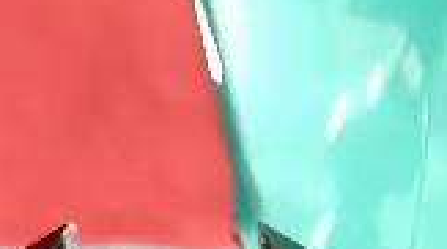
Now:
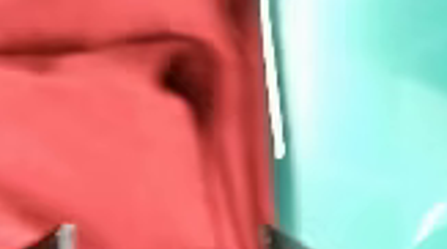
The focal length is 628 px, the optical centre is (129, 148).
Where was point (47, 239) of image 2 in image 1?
on the gripper
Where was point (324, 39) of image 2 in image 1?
out of view
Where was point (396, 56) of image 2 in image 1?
out of view
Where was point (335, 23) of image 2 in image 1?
out of view
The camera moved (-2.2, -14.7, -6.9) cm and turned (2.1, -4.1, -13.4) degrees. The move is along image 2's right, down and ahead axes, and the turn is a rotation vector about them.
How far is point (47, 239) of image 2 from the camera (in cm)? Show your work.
Same point in image 1: it moves with the camera, so can't triangulate
Depth by eye ≈ 15.3 cm
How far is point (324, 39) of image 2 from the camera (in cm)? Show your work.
Same point in image 1: out of view, so can't triangulate
Depth by eye ≈ 20.1 cm
